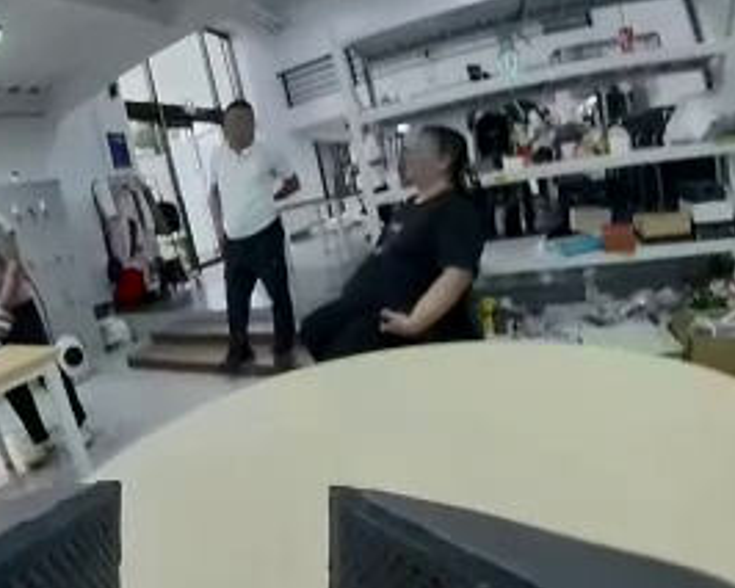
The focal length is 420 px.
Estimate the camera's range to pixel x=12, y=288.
148.3 cm
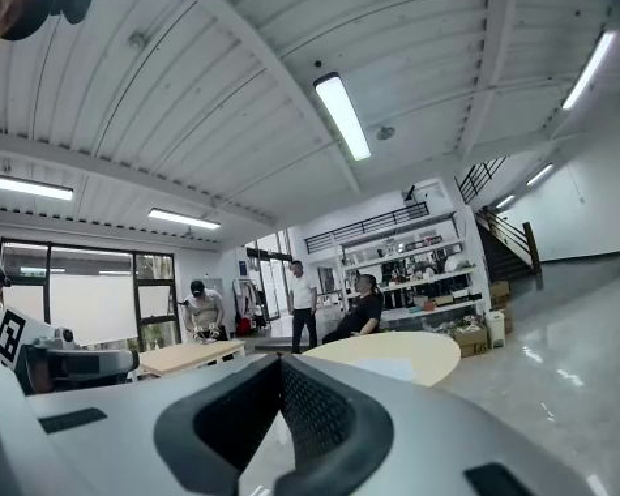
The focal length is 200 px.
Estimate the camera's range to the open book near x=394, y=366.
83.6 cm
